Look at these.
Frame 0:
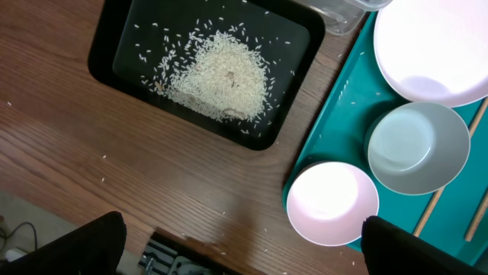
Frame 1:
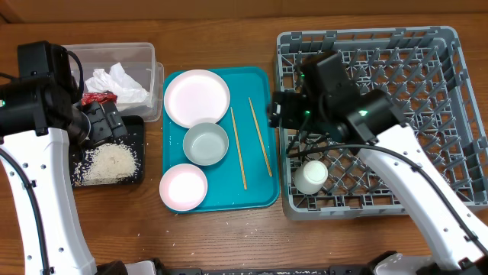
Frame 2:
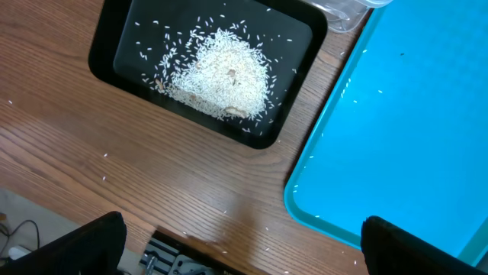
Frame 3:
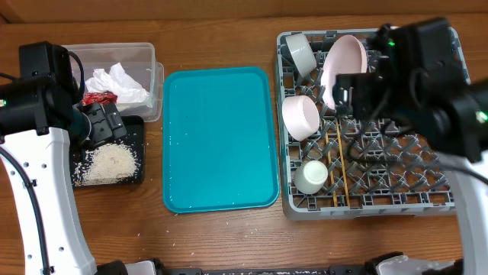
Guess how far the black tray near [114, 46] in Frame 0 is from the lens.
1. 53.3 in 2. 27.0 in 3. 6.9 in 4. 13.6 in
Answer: 4. 13.6 in
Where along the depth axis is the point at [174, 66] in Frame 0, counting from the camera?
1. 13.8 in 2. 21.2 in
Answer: 1. 13.8 in
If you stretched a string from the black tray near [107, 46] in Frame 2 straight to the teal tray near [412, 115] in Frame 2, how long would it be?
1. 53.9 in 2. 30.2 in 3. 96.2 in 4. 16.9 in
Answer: 4. 16.9 in
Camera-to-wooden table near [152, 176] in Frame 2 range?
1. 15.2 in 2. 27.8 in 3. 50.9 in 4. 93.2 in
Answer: 1. 15.2 in
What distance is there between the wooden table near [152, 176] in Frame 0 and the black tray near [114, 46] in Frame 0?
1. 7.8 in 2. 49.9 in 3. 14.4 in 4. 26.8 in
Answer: 1. 7.8 in
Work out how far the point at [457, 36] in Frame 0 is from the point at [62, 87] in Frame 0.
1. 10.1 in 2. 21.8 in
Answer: 2. 21.8 in
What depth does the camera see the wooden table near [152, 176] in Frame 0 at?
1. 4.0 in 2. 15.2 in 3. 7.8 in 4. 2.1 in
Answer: 2. 15.2 in
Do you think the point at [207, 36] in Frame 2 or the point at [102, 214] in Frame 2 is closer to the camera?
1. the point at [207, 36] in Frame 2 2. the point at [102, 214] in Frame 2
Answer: 1. the point at [207, 36] in Frame 2
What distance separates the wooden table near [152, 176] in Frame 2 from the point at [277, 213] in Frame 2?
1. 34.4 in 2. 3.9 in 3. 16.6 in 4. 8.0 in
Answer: 4. 8.0 in
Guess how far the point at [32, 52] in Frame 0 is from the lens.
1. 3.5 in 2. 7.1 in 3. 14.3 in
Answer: 3. 14.3 in
